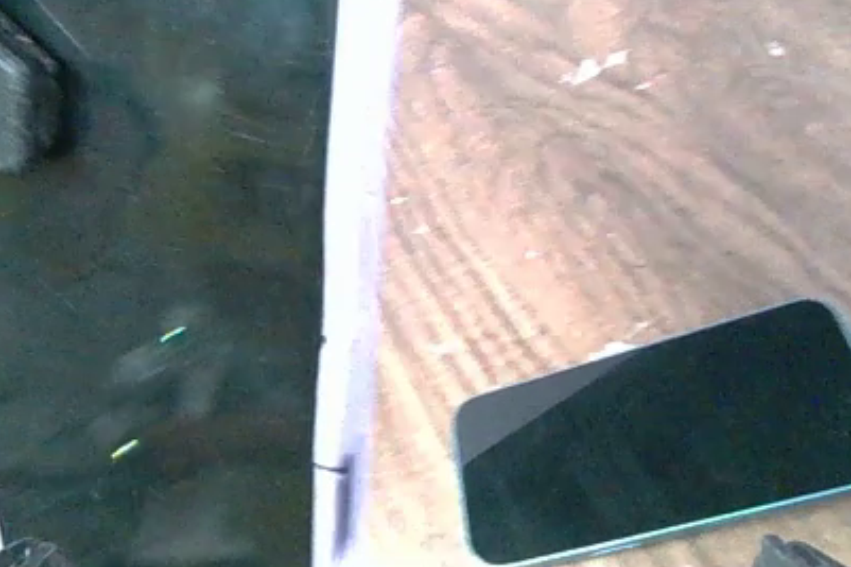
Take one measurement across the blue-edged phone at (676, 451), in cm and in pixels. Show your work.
Real span ≈ 6.9 cm
Endpoints: (650, 347), (696, 528)
Span in pixels = √((696 - 650)² + (528 - 347)²) = 187 px
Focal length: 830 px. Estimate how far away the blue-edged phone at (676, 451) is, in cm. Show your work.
Depth = focal length × real span / span in pixels = 830 × 6.9 / 187 = 30.6 cm
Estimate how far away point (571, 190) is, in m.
0.376
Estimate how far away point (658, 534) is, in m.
0.274
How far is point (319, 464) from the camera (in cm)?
11.5
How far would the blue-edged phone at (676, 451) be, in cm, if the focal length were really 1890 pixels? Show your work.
Depth = focal length × real span / span in pixels = 1890 × 6.9 / 187 = 69.7 cm
